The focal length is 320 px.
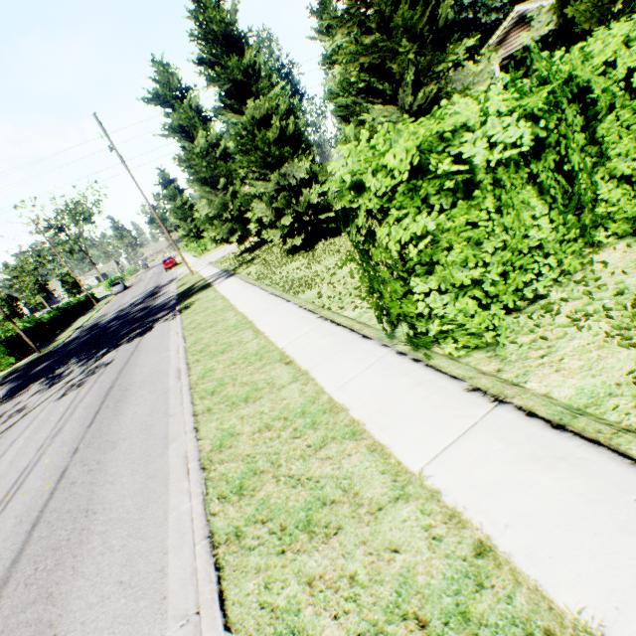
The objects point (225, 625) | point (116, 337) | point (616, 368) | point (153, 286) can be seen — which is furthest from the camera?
point (153, 286)

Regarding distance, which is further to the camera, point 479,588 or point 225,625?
point 225,625

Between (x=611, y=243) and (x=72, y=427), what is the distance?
11.5m

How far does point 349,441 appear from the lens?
11.6ft

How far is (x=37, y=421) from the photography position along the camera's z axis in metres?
9.34

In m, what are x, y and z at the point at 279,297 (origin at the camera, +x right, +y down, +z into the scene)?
(-1.16, -0.62, 9.66)

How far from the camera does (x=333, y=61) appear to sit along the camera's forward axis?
20.5 metres

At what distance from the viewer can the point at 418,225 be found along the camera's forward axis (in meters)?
3.09

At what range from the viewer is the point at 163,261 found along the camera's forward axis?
4450 cm

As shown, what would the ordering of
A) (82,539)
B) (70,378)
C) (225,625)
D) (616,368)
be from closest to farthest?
(225,625) < (616,368) < (82,539) < (70,378)

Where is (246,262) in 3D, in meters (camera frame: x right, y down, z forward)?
(-4.26, -3.30, 19.05)

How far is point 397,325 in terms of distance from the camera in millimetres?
5492

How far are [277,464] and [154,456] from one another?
267cm

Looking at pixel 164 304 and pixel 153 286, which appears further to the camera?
pixel 153 286

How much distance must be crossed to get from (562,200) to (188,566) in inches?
248

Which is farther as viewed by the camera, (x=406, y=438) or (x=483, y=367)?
(x=483, y=367)

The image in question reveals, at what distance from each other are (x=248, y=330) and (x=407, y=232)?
5818 mm

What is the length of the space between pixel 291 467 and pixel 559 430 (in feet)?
8.52

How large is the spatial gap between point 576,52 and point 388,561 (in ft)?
20.3

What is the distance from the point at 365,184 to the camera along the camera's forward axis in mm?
3357

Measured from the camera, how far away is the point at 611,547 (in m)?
1.94

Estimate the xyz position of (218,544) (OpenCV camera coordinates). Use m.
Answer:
(-0.97, 2.21, 3.10)

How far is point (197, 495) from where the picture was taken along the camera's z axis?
380cm
